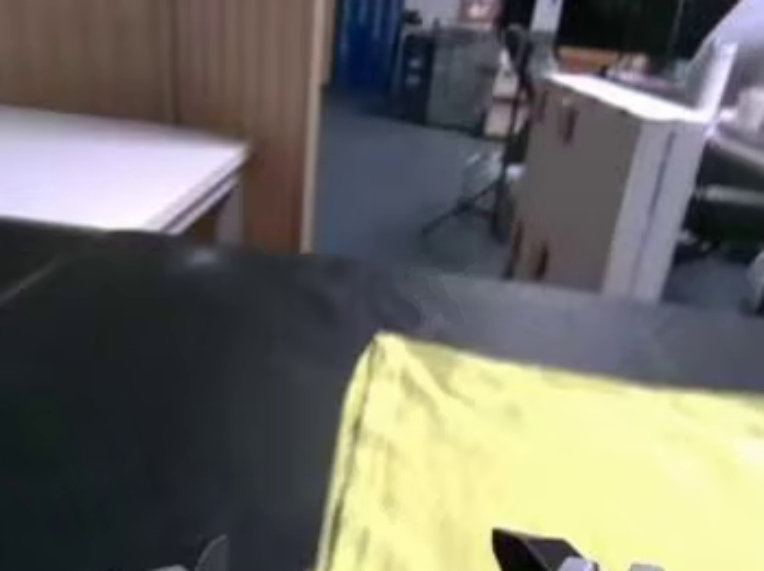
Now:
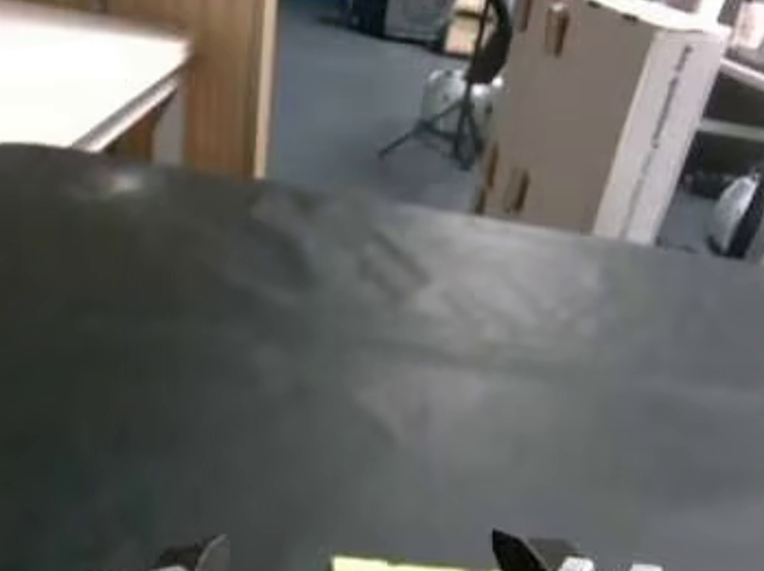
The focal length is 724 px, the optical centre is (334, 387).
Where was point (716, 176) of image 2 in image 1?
[751, 242]
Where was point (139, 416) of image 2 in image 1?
[216, 405]
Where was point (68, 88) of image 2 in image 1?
[153, 189]
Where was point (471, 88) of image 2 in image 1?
[507, 169]
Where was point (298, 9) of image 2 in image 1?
[347, 102]
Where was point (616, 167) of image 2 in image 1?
[617, 237]
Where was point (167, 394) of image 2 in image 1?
[234, 393]
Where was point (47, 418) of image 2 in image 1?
[158, 405]
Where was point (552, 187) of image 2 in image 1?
[567, 256]
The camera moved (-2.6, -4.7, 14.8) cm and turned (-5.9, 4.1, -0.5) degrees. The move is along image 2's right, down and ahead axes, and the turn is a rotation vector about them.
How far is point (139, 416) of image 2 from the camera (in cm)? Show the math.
Match in image 1: (216, 405)
Lens distortion: small
Without the rotation = (216, 405) rotated by (5.9, -4.1, 0.5) degrees = (162, 329)
Shift in y = 329 - 416 = -87 px
Pixels from centre = 329 - 387 = -58 px
Depth = (focal length · move down - pixels from centre · move ahead) / shift = (724 · (-4.7) - (-58) · 14.8) / (-87) = (-3402.8 - (-858.4)) / (-87) = -2544.4 / (-87) = 29.2 cm
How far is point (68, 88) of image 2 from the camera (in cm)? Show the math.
Match in image 1: (153, 189)
Lens distortion: small
Without the rotation = (153, 189) rotated by (5.9, -4.1, 0.5) degrees = (92, 99)
Shift in x = 92 - 68 = 24 px
Pixels from centre = 92 - 334 = -242 px
Depth = (focal length · move right - pixels from centre · move ahead) / shift = (724 · (-2.6) - (-242) · 14.8) / 24 = (-1882.4 - (-3581.6)) / 24 = 1699.2 / 24 = 70.8 cm
